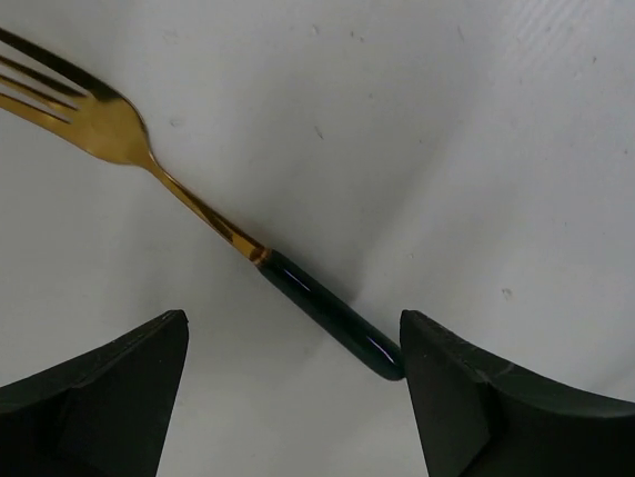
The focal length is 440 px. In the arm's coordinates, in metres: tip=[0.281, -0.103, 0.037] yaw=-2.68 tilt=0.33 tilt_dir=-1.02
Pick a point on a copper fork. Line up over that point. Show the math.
Copper fork: pixel (93, 117)
Spot straight below the gripper: (293, 290)
Offset right in the picture ≈ -0.061 m
Offset up in the picture ≈ 0.064 m
Picture right, in the arm's axes = (cos(yaw), sin(yaw)) = (cos(-2.68), sin(-2.68)) = (-0.895, -0.445)
Picture up, in the arm's axes = (-sin(yaw), cos(yaw)) = (0.445, -0.895)
Move = offset right × picture right + offset up × picture up = -0.061 × (-0.895, -0.445) + 0.064 × (0.445, -0.895) = (0.083, -0.030) m
New position = tip + move = (0.281, -0.103) + (0.083, -0.030) = (0.364, -0.133) m
Distance to move = √(0.083² + (-0.030)²) = 0.088 m
Lined up to begin with (within 0.02 m)? 0.088 ≥ 0.02, so no
